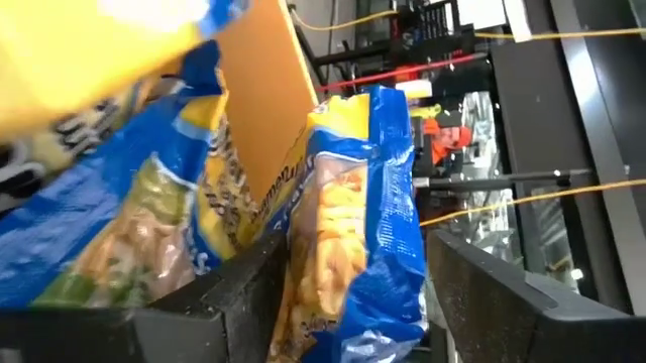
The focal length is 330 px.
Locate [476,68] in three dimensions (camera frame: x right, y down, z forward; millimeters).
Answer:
(1524, -1184, 3276)

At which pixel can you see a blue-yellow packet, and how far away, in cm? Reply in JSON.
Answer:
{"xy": [353, 222], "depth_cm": 9.2}

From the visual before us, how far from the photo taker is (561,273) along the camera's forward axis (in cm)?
268.0

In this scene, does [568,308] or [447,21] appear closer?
[568,308]

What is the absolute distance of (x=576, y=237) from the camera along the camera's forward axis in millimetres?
2638

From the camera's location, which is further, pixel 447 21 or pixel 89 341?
pixel 447 21

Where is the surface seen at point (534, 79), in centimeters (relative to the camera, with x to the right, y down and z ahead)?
(198.3, -101.0, 307.6)

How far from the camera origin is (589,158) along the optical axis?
2.75 m

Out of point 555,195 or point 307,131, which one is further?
point 555,195

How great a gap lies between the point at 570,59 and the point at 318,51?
2.36 metres

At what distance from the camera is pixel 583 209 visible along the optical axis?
263.2cm

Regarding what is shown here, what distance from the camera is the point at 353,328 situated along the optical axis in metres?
0.08

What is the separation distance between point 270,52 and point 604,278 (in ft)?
10.58

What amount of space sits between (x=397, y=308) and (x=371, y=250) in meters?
0.02

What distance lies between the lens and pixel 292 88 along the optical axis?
0.505ft

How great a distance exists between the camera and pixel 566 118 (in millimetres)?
2891

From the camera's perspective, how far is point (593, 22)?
305.4 centimetres

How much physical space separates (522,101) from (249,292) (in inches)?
142.30
